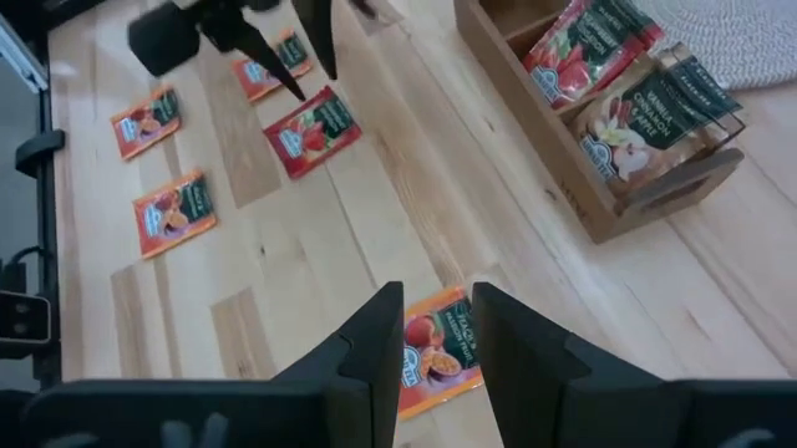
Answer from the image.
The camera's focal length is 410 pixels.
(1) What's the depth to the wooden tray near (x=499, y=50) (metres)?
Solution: Maybe 0.301 metres.
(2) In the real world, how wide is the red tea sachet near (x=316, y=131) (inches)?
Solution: 2.9 inches, roughly.
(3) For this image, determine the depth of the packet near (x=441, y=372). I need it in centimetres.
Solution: Roughly 26.6 centimetres.
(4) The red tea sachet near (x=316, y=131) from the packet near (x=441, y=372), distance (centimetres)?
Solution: approx 23.0 centimetres
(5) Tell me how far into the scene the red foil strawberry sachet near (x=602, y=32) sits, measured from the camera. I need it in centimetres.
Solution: Looks like 26.7 centimetres.
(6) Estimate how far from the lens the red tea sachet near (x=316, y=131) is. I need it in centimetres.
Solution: The camera is 36.3 centimetres from the red tea sachet near (x=316, y=131).
